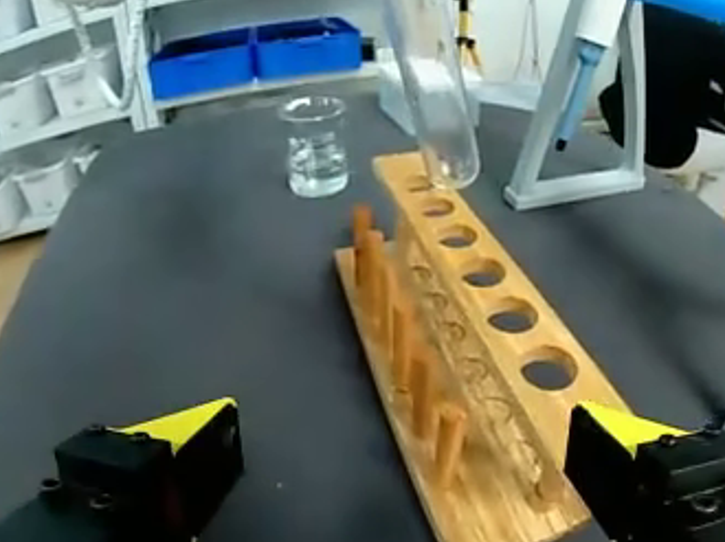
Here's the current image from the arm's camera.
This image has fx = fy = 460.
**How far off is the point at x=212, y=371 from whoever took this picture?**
27.8 centimetres

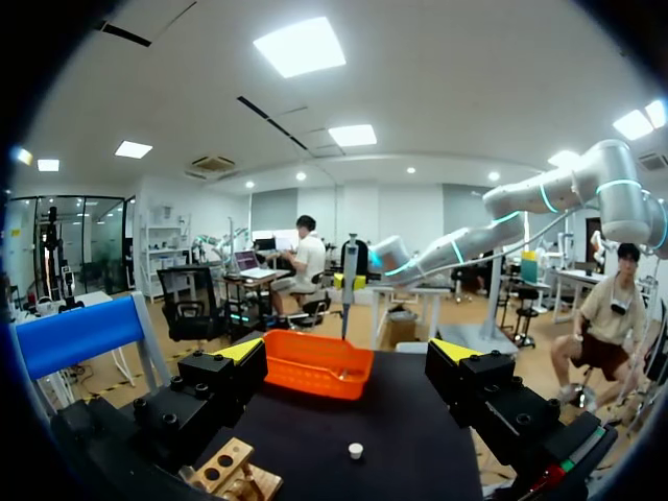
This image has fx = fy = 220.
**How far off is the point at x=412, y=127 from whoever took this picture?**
249.8 centimetres

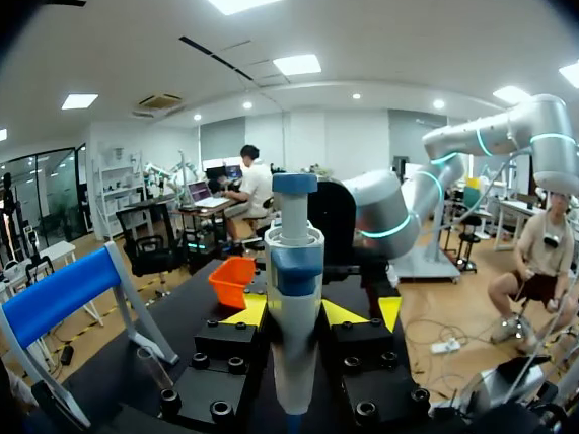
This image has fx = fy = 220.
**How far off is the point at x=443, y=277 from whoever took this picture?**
183.1 centimetres

